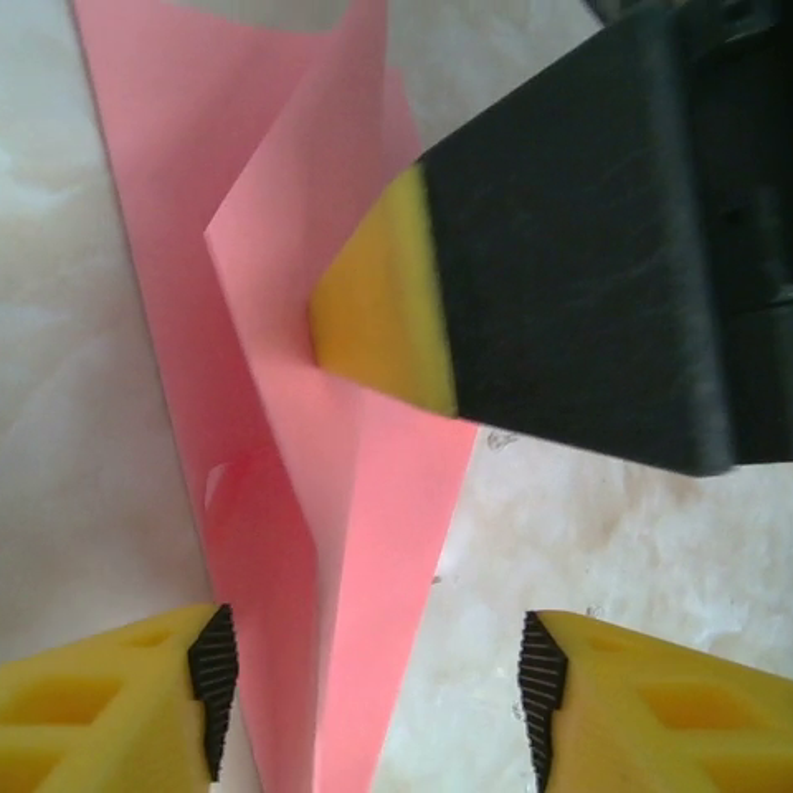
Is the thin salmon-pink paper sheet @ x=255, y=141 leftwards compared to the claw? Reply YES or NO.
YES

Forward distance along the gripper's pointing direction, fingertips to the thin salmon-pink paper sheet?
10.0 centimeters

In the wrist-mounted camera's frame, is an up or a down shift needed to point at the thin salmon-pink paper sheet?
up

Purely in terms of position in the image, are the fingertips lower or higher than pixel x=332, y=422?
lower

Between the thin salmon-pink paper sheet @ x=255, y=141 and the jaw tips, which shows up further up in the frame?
the thin salmon-pink paper sheet @ x=255, y=141

